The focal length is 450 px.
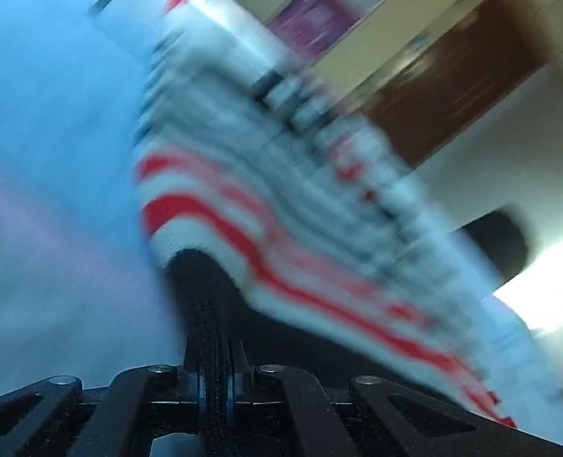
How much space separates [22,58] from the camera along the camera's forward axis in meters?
0.179

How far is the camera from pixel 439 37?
10.352ft

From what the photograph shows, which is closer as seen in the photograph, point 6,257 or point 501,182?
point 6,257

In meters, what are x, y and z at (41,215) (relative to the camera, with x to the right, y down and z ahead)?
(-0.082, -0.005, 0.139)

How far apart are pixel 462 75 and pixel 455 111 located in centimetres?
32.9

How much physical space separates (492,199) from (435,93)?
0.977m

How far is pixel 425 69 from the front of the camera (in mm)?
3334

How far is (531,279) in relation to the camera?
2681mm

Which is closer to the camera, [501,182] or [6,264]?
[6,264]

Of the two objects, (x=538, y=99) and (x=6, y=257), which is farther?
(x=538, y=99)

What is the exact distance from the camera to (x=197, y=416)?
0.092m

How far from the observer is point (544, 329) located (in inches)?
95.20

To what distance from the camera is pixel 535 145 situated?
10.259 ft

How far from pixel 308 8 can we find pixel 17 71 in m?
2.740

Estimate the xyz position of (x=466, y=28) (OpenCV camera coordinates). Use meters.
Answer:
(1.507, -1.570, 3.096)

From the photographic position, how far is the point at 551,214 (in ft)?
9.107

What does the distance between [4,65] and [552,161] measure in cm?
357.9
